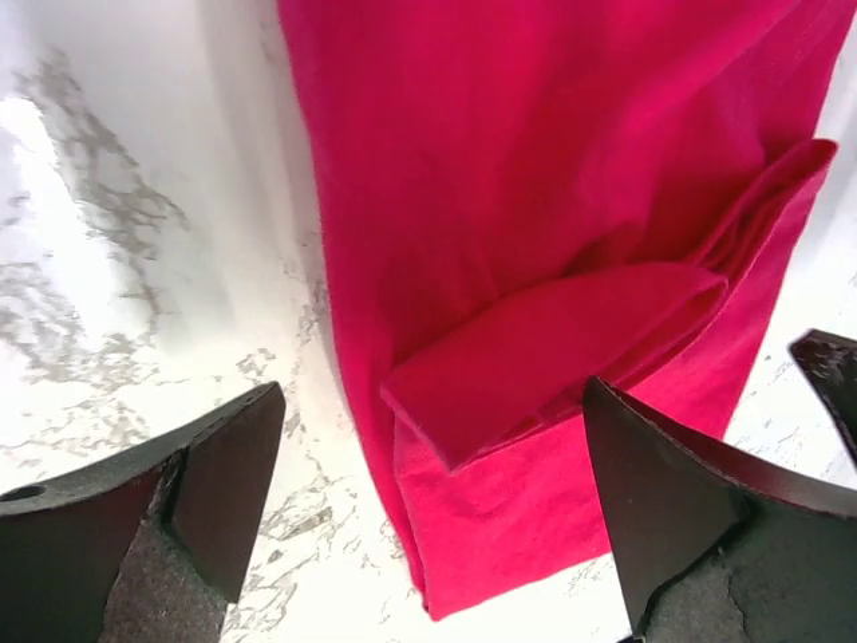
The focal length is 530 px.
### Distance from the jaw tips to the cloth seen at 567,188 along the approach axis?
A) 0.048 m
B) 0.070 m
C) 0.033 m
B

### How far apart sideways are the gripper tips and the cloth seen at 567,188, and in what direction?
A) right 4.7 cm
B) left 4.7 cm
A

